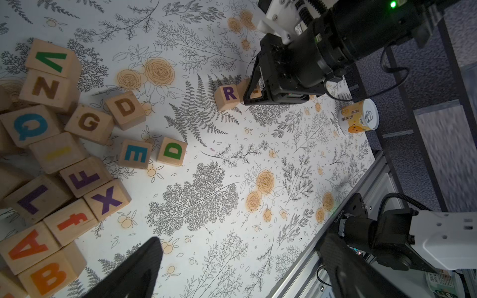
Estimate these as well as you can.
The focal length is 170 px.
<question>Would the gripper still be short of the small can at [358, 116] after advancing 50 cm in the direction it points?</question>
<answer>no</answer>
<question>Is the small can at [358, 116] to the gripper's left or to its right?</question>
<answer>right</answer>
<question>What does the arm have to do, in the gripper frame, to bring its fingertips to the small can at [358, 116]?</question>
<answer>right: 28.7 cm, down: 3.1 cm, forward: 33.3 cm</answer>
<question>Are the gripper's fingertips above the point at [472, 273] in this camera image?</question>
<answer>yes</answer>
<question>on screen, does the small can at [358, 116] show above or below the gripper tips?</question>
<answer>above</answer>
